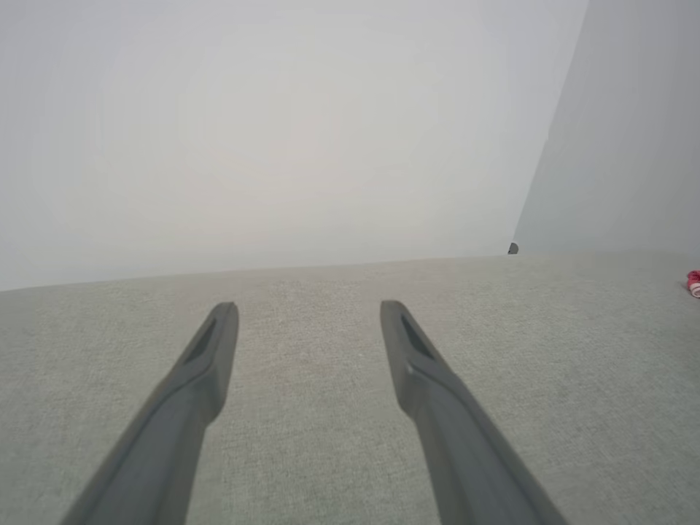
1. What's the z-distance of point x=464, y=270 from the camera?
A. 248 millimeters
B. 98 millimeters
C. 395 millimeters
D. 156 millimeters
C. 395 millimeters
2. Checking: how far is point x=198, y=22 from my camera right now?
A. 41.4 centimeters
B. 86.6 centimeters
A. 41.4 centimeters
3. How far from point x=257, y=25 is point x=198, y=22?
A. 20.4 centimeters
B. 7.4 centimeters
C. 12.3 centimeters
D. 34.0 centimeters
B. 7.4 centimeters
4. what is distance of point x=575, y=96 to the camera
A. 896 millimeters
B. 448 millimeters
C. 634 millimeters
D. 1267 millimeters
C. 634 millimeters
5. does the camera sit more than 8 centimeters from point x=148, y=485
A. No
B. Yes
A. No
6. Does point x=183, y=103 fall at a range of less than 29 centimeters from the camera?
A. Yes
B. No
B. No
